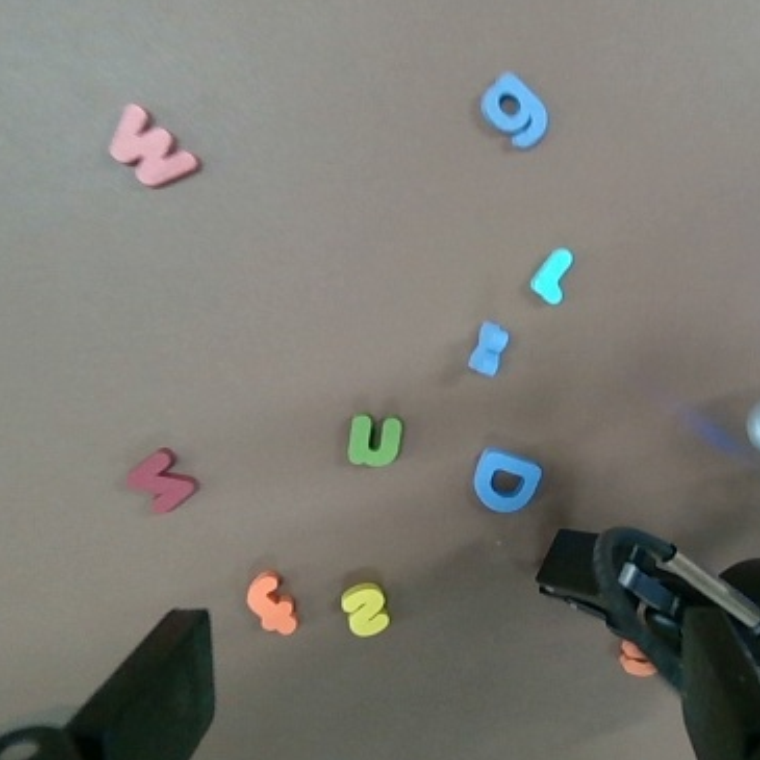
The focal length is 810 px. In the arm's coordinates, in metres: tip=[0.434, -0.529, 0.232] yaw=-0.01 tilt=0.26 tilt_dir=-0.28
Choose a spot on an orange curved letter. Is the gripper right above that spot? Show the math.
Orange curved letter: at (269, 600)
Where the gripper would land: (358, 378)
Offset right in the image ≈ -0.047 m
Offset up in the image ≈ -0.104 m
Image right, in the arm's axes = (cos(yaw), sin(yaw)) = (cos(-0.01), sin(-0.01)) = (1.000, -0.010)
Image up, in the arm's axes = (-sin(yaw), cos(yaw)) = (0.010, 1.000)
Move = offset right × image right + offset up × image up = -0.047 × (1.000, -0.010) + (-0.104) × (0.010, 1.000) = (-0.048, -0.104) m
Target = tip + move = (0.434, -0.529) + (-0.048, -0.104) = (0.386, -0.633) m
Length of the move = √((-0.048)² + (-0.104)²) = 0.115 m
Lined up (within 0.02 m)? 0.115 ≥ 0.02, so no
